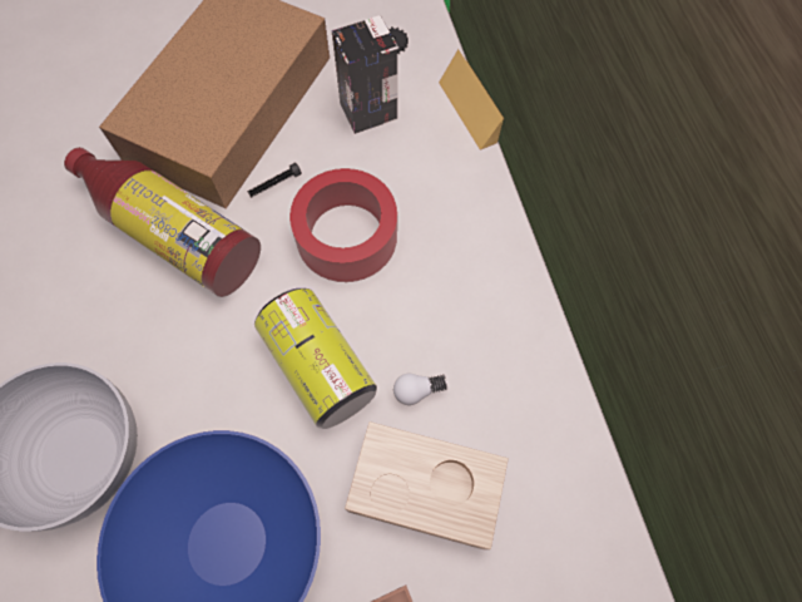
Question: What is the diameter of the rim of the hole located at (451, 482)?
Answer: 1.5 inches.

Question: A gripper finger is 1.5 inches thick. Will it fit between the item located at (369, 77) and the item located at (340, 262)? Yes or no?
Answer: Yes.

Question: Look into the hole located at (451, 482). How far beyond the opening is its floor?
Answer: 0.7 inches.

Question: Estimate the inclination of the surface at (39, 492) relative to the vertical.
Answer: 50 degrees.

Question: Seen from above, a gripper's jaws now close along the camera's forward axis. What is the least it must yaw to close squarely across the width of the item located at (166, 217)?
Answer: 34 degrees.

